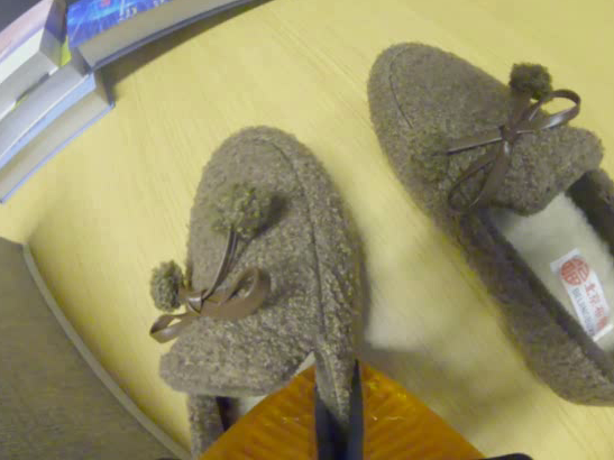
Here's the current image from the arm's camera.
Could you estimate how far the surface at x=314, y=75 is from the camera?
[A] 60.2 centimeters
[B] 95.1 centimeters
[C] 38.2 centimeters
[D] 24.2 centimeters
[D] 24.2 centimeters
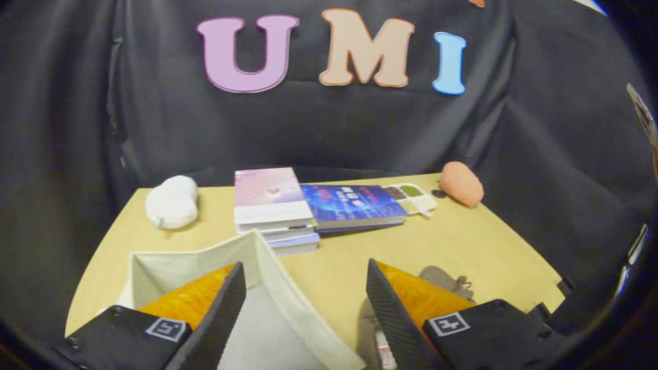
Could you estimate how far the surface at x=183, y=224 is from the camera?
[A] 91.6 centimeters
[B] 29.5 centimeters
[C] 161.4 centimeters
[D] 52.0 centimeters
[D] 52.0 centimeters
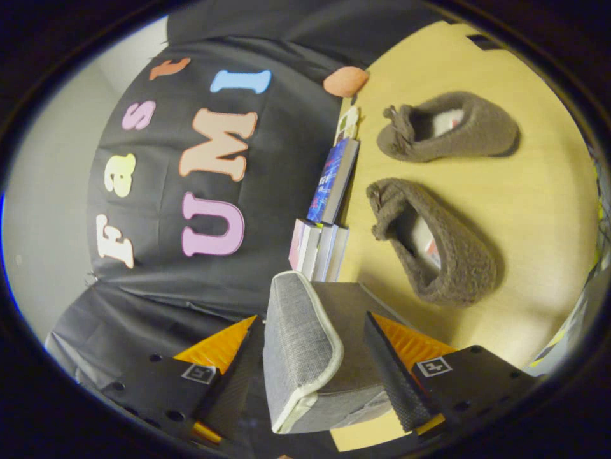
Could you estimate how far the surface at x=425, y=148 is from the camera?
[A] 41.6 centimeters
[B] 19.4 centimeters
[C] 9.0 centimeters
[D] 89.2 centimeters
[B] 19.4 centimeters
